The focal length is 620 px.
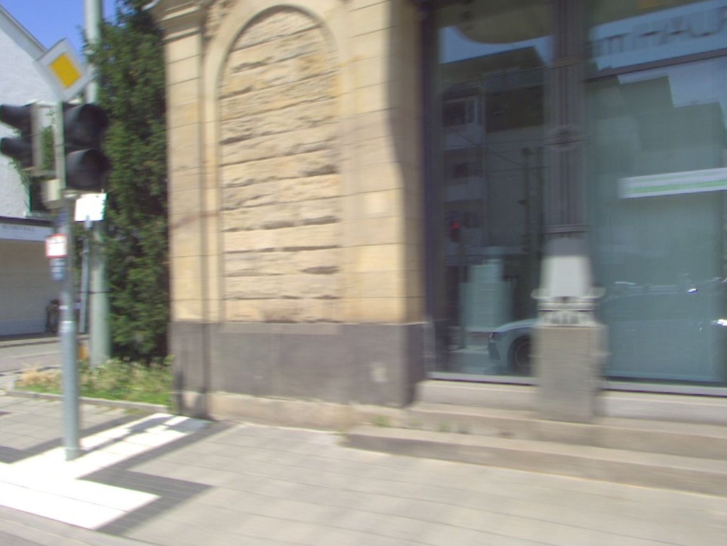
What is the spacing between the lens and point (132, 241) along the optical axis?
8.78 m

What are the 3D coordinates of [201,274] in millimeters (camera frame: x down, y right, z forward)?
(14, -1788, 6752)

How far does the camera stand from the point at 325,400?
5.99 meters

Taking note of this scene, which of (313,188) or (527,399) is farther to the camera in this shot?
(313,188)

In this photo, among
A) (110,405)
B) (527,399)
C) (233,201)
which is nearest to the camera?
(527,399)

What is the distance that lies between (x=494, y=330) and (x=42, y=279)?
1968 cm

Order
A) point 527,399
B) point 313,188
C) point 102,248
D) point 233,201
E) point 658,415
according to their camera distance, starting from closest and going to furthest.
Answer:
point 658,415
point 527,399
point 313,188
point 233,201
point 102,248

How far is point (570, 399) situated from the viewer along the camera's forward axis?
16.2 feet

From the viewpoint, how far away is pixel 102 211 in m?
8.77

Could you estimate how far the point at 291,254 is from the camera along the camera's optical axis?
20.7 feet

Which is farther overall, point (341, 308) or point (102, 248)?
point (102, 248)

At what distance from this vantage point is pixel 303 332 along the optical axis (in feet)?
20.2

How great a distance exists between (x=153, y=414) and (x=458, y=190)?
240 inches

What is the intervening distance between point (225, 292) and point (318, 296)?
120 cm

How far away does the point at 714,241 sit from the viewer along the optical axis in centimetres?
509

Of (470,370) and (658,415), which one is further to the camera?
(470,370)

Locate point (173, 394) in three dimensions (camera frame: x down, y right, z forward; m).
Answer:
(1.32, -2.16, 6.88)

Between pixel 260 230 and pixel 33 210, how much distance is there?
77.5ft

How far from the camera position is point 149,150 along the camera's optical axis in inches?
323

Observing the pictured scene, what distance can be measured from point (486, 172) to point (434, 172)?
14.4 ft

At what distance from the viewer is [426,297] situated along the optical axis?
606cm

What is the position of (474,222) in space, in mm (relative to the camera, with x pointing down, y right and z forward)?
(-779, 1776, 10149)

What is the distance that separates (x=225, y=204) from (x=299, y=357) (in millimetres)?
1861
